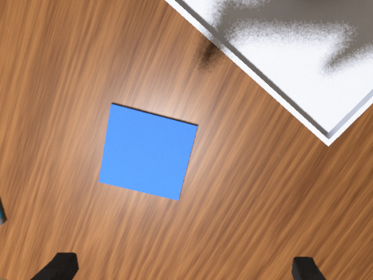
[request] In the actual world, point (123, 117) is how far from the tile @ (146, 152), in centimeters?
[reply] 4.4
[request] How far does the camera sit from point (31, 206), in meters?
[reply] 0.349
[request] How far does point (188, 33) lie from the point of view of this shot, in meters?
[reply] 0.271
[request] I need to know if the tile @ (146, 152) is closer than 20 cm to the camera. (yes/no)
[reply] No
